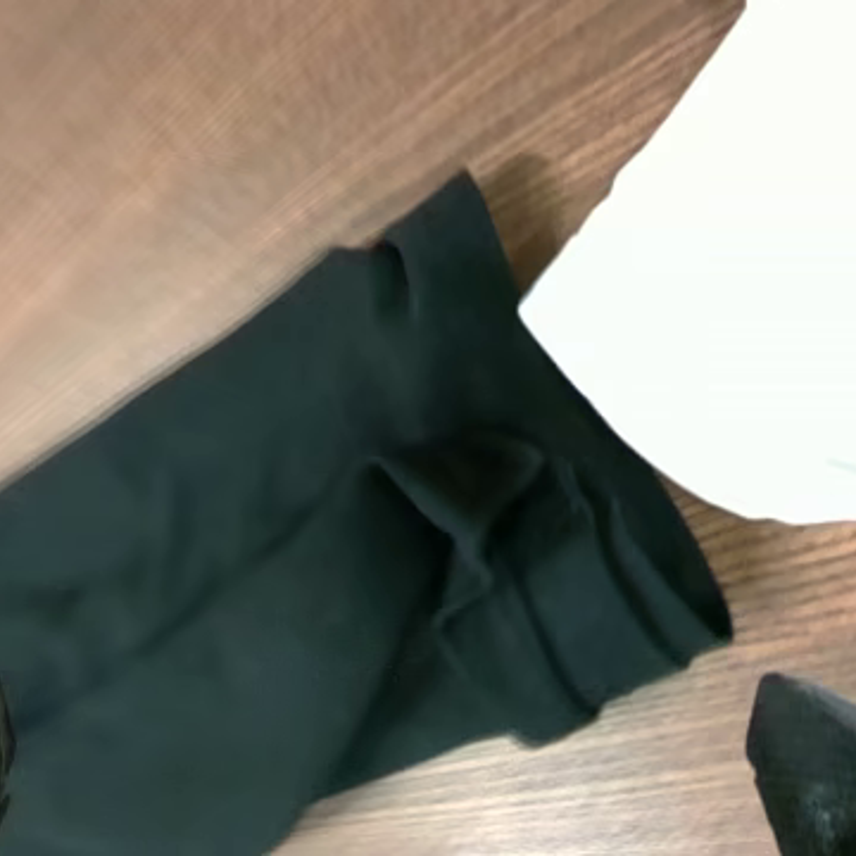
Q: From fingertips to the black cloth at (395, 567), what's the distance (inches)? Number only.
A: 4.0
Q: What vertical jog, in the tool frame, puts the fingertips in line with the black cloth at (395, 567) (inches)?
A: down: 1.7
